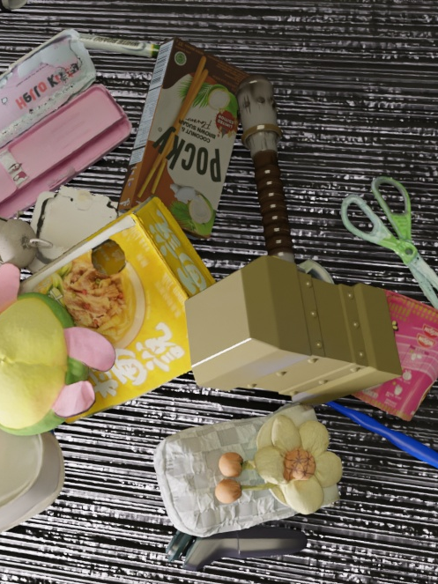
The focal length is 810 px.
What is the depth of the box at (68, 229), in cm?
87.5
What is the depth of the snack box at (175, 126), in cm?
86.0
